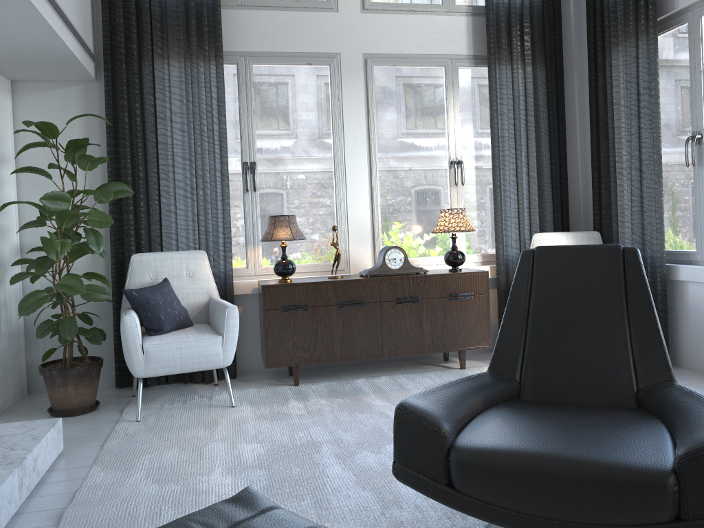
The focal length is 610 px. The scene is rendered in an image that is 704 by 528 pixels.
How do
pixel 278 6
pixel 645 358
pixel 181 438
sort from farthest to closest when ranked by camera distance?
pixel 278 6 > pixel 181 438 > pixel 645 358

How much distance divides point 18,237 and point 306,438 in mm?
2234

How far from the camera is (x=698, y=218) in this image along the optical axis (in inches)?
137

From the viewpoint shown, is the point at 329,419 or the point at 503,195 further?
the point at 503,195

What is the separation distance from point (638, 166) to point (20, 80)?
377cm

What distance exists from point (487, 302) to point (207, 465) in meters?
2.04

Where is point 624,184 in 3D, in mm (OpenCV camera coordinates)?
(1730, -349, 3866)

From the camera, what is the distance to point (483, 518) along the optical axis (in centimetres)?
148

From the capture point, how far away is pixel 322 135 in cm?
407

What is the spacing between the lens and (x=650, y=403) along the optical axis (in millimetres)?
1712

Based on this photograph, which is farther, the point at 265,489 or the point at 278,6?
the point at 278,6

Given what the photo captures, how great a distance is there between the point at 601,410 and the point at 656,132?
2389mm

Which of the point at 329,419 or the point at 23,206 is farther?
the point at 23,206

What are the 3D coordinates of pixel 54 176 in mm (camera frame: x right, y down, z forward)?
(-1812, -385, 3712)

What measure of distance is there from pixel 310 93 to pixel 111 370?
218cm

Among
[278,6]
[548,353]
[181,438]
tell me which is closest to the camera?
[548,353]

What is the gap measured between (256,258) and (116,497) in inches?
78.7

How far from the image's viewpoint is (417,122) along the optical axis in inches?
166

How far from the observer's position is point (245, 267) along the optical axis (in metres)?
3.96

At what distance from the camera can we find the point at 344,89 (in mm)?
4081

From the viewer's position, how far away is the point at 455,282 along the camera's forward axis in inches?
147

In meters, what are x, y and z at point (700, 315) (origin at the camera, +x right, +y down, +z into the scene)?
(1.97, 0.43, 3.45)

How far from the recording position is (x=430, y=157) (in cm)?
423
